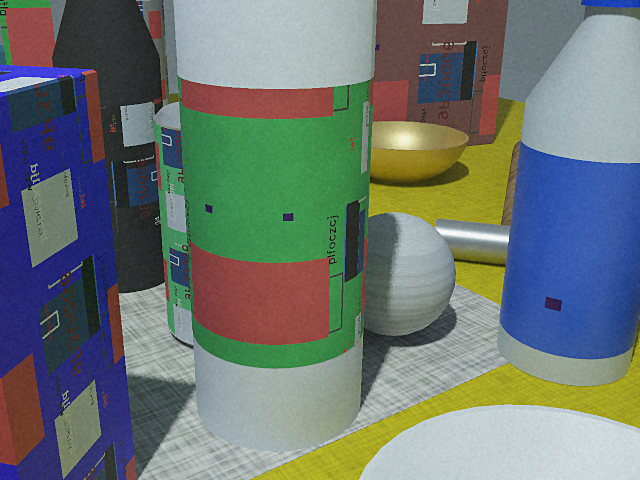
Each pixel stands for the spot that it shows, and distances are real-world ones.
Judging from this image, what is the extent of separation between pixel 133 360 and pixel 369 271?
5.06 inches

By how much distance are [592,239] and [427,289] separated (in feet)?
0.269

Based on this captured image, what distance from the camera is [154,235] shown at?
43.2 cm

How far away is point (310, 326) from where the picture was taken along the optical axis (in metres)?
0.277

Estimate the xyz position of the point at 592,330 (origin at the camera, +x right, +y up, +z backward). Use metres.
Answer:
(0.129, -0.043, -0.334)

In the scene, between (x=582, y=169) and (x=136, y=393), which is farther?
(x=136, y=393)

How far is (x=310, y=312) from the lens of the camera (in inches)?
10.82

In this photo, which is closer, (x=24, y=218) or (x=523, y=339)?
(x=24, y=218)

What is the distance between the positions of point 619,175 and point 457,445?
0.136 metres

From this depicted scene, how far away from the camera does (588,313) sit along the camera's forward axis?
0.330 metres

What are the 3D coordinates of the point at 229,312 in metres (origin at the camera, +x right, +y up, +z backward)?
(-0.035, -0.028, -0.276)

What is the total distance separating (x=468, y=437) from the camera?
27.6 cm

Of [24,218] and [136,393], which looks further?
[136,393]

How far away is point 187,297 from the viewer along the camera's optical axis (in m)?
0.359

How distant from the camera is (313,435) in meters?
0.297

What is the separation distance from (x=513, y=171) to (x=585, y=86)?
0.325m

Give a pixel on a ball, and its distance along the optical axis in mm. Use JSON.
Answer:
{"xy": [405, 274], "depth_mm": 351}

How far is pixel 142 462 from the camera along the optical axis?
0.943 feet
